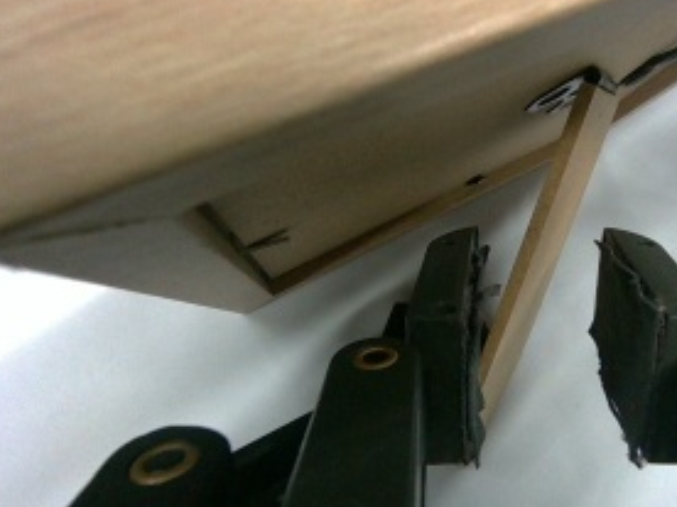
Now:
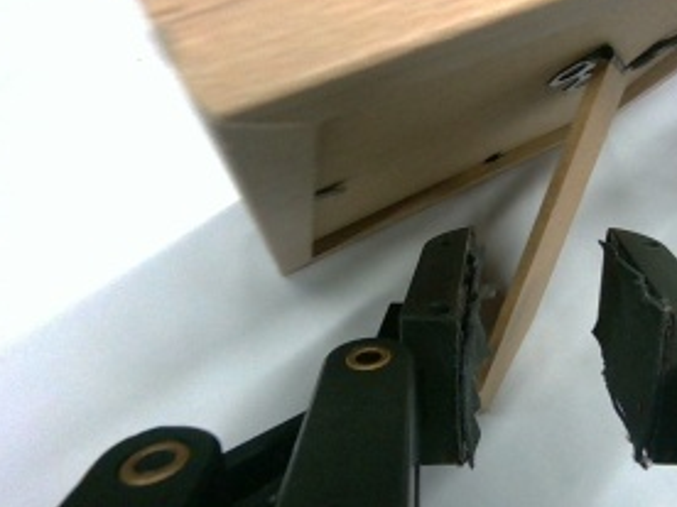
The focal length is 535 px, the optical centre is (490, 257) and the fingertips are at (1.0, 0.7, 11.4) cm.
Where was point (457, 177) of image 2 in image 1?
[436, 201]
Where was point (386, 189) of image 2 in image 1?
[345, 227]
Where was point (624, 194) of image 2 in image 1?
[615, 210]
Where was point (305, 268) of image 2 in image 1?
[267, 305]
